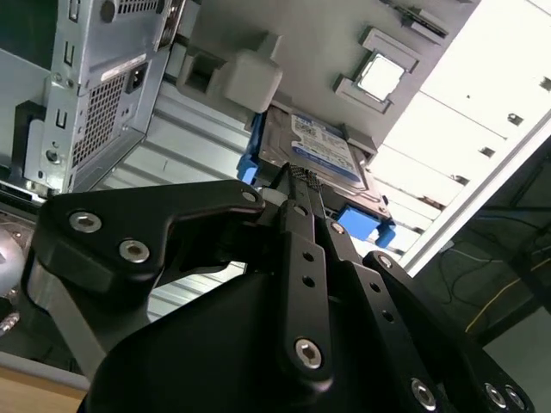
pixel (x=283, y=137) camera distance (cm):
26.0
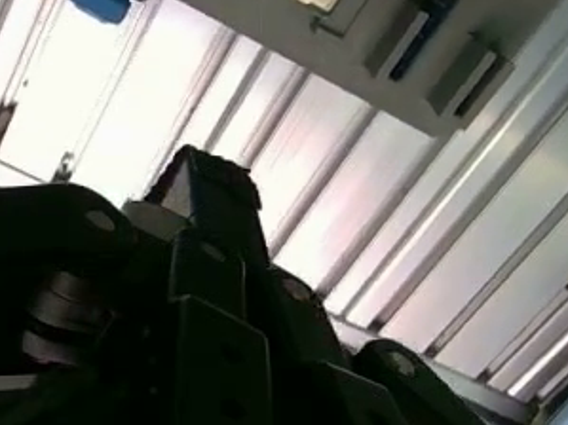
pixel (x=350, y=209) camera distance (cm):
41.4
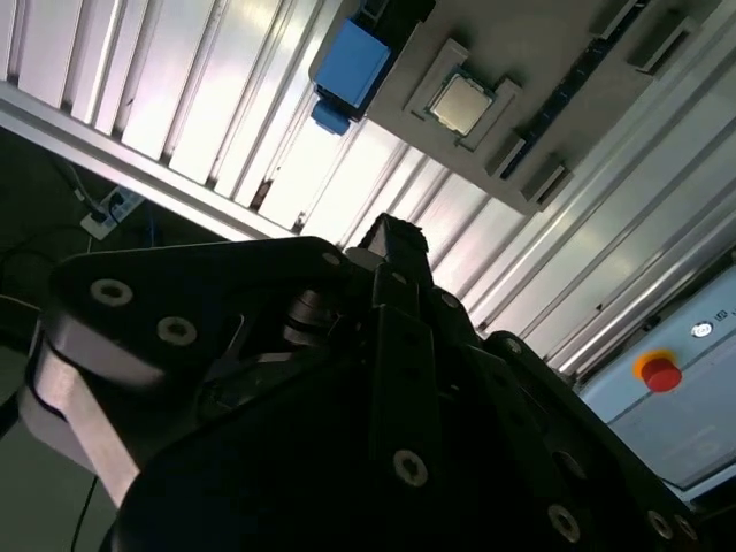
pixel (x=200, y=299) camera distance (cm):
8.2
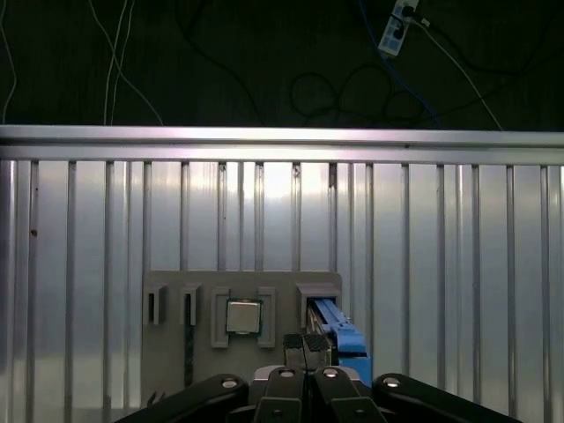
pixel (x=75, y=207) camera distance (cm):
37.3
